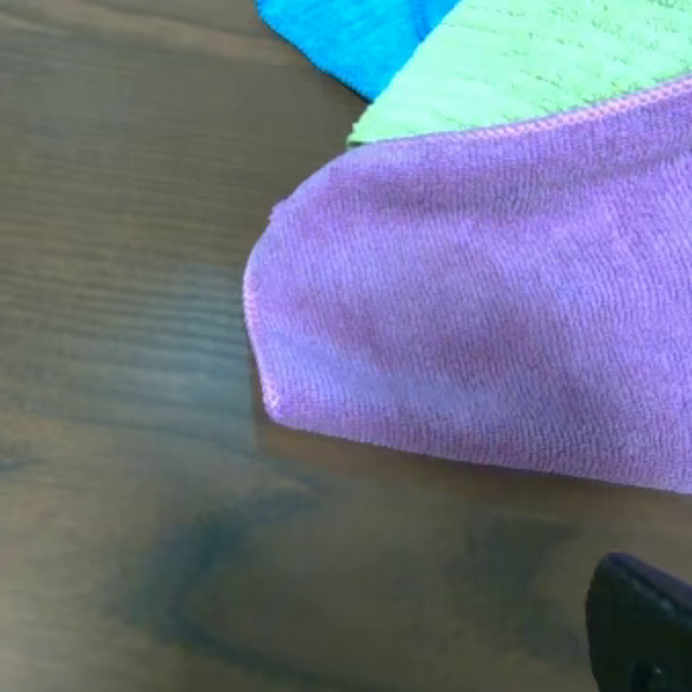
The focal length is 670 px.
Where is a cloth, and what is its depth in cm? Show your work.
Pixel: (586, 293)
Edge pixels: (556, 118), (643, 484)
Apparent span = sqrt((643 - 556)^2 + (484 - 118)^2) = 376 px
Actual span ≈ 10.8 cm
Distance from the camera = focal length * actual span / apparent span = 670 * 10.8 / 376 = 19.2 cm
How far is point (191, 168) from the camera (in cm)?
24.0
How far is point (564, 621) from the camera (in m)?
0.181
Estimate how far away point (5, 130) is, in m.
0.238
